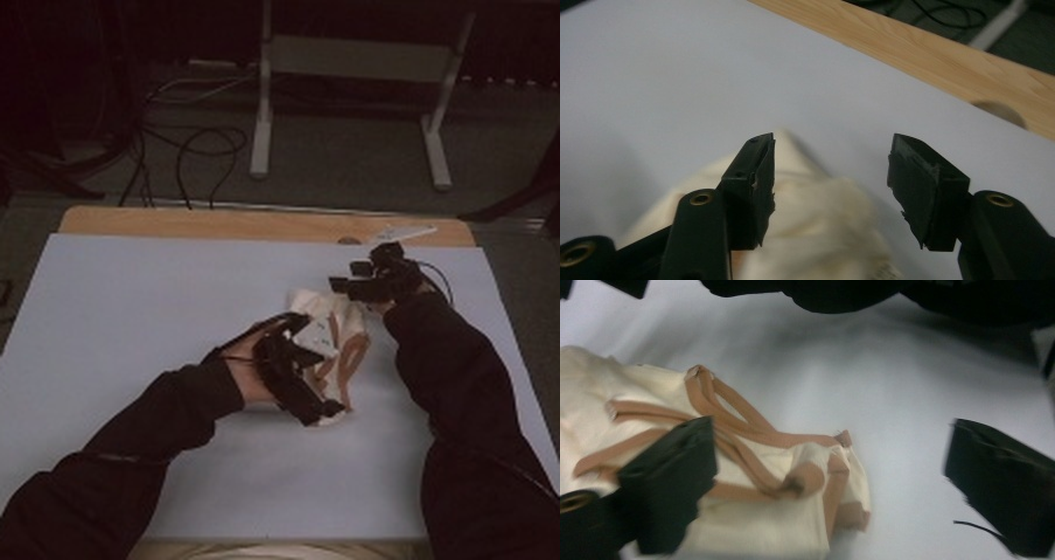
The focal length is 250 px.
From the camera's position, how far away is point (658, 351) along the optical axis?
233mm

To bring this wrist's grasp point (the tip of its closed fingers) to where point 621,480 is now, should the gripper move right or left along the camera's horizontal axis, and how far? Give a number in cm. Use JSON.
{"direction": "left", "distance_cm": 5.3}

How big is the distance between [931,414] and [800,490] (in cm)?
12.1

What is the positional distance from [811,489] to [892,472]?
0.062 metres

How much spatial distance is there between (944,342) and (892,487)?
5.81 inches

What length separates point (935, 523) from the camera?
162 mm

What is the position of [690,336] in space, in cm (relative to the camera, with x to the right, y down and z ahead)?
(-11.2, -8.0, 24.1)

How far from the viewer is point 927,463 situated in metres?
0.180

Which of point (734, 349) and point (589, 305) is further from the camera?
point (589, 305)

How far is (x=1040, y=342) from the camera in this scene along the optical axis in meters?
0.230

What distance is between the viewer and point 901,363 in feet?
0.726

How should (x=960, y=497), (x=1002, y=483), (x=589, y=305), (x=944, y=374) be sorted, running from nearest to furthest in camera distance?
(x=1002, y=483) → (x=960, y=497) → (x=944, y=374) → (x=589, y=305)

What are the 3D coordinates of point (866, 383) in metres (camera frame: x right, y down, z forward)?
(0.049, -0.031, 0.212)

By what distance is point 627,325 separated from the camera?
0.250 m

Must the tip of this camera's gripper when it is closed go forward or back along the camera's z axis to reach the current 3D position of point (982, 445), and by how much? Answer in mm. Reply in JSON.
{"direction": "back", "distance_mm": 41}

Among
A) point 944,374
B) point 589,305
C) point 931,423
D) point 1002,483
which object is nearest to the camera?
point 1002,483

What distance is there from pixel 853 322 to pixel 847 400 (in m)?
0.089

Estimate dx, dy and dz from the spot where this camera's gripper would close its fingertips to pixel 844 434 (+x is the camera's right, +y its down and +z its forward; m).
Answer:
(0.018, 0.003, 0.077)

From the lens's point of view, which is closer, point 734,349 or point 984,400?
point 984,400

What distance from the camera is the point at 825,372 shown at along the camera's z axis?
21.8cm

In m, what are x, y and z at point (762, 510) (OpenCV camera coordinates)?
(-0.027, 0.054, 0.153)

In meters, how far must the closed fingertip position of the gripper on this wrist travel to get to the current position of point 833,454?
0.065

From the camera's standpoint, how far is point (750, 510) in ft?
0.505

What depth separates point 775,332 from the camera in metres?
0.240

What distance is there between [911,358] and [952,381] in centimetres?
3.8

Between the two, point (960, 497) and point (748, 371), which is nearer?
point (960, 497)

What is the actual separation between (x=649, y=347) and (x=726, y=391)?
97 mm
